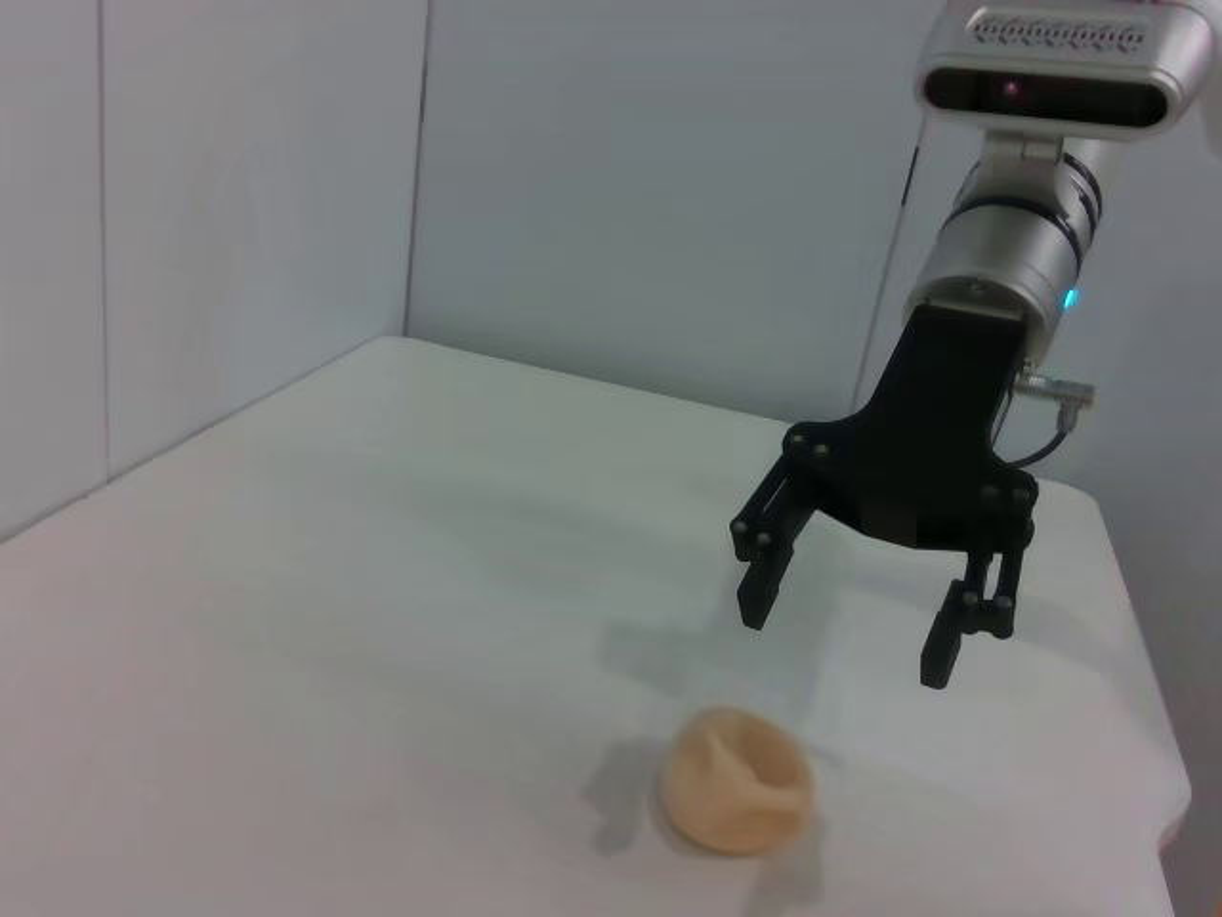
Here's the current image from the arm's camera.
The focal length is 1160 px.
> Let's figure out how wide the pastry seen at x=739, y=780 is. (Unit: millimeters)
about 62 mm
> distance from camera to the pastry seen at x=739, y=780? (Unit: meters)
about 0.451 m
